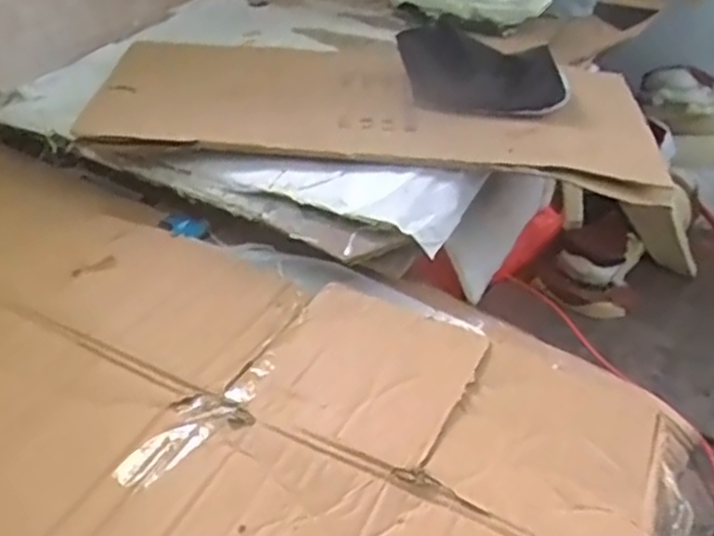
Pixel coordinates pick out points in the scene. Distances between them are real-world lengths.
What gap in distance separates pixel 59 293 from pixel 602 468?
64.0cm

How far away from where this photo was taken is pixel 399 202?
97.7cm

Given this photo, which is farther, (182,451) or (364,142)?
(364,142)

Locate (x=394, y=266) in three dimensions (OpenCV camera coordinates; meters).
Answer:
(0.049, -0.002, 0.953)

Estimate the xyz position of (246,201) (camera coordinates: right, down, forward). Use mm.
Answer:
(-152, -92, 1003)

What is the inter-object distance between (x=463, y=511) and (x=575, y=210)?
135.8cm

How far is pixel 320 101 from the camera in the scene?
116.6cm

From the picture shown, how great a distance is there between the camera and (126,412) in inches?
29.93

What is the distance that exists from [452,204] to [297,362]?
341mm

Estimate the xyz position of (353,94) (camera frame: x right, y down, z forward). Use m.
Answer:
(-0.006, -0.285, 1.191)

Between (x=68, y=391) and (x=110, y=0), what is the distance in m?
0.840

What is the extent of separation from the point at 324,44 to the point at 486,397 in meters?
0.787

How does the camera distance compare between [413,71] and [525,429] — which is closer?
[525,429]

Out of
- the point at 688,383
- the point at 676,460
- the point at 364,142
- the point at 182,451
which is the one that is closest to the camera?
the point at 182,451

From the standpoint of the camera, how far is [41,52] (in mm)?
1225

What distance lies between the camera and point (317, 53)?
1283 mm

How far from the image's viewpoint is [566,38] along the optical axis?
1312 mm

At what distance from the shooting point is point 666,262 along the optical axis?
189.4cm

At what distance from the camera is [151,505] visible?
67.0 centimetres

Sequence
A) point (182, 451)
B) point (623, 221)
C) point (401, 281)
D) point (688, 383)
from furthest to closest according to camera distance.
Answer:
point (623, 221), point (688, 383), point (401, 281), point (182, 451)

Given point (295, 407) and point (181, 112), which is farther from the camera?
point (181, 112)

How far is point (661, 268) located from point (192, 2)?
1.327 meters

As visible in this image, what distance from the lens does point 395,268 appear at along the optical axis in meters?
0.953
